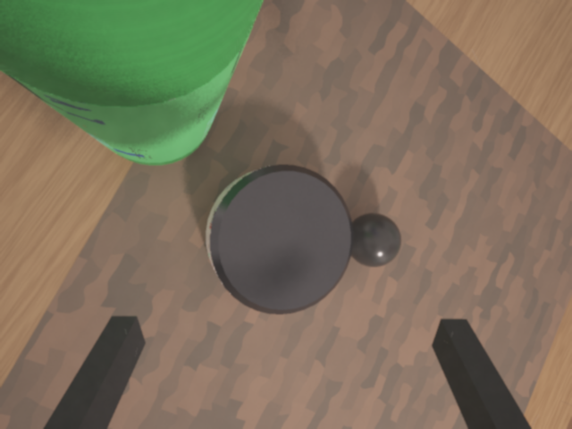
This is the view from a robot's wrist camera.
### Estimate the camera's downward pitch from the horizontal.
72 degrees

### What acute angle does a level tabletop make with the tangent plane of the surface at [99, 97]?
90 degrees

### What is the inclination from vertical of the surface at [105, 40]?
26 degrees

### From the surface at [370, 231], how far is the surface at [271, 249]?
0.065 meters

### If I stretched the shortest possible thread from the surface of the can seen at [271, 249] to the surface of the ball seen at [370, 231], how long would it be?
0.004 meters

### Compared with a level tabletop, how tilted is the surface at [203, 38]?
64 degrees

